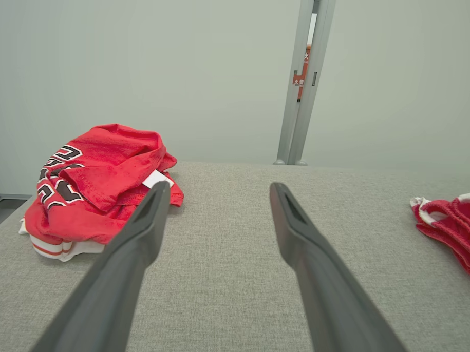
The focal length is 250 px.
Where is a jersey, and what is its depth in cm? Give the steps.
Location: (98, 180)
Endpoints: (19, 233), (166, 150)
Size in the image = sqrt((166 - 19)**2 + (233 - 150)**2) = 169 px
Physical size ~ 20.6 cm
Depth = focal length * physical size / size in the image = 250 * 20.6 / 169 = 30.5 cm
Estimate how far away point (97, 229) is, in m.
0.240
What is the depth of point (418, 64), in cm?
63.3
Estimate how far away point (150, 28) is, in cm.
61.2
